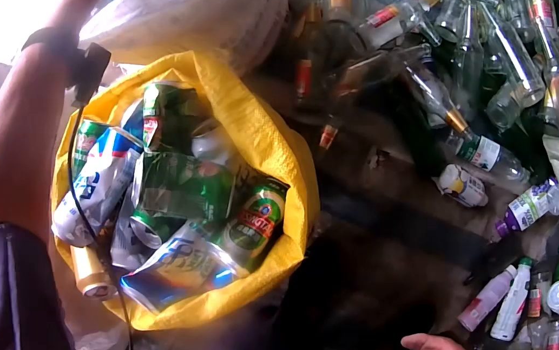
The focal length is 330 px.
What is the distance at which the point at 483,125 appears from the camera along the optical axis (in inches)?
27.54

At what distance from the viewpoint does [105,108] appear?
1.511ft

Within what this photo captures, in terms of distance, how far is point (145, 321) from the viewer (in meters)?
0.38

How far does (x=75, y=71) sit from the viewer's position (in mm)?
274

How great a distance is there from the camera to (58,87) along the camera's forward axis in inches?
9.58

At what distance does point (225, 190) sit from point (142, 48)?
271 mm

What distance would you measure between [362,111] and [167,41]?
432 mm

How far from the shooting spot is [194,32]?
0.48 metres

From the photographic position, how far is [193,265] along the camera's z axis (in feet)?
1.29

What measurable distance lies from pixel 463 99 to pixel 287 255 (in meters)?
0.54

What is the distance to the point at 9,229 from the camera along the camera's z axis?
6.62 inches

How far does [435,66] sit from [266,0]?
417 millimetres

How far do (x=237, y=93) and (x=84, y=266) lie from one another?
308 millimetres

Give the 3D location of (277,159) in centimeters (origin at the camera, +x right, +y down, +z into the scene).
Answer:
(-0.2, -1.6, 34.2)

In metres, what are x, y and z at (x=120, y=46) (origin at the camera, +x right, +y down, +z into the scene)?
(-0.235, -0.189, 0.430)

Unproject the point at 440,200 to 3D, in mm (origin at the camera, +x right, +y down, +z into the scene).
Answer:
(369, 68, 702)

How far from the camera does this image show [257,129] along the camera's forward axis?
349 mm
